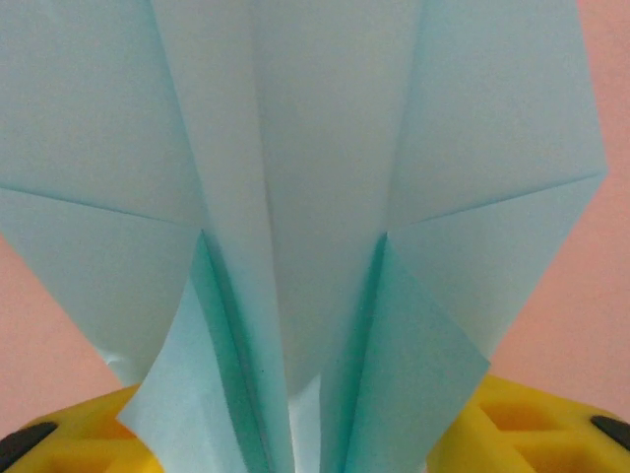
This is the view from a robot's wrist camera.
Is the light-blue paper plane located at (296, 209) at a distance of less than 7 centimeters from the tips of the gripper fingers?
yes
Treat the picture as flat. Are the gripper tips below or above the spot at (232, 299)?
below
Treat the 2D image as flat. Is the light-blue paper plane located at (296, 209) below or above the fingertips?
above
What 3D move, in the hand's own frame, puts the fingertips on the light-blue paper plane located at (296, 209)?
0.6 centimeters to the left; 3.7 centimeters up; 1.8 centimeters forward
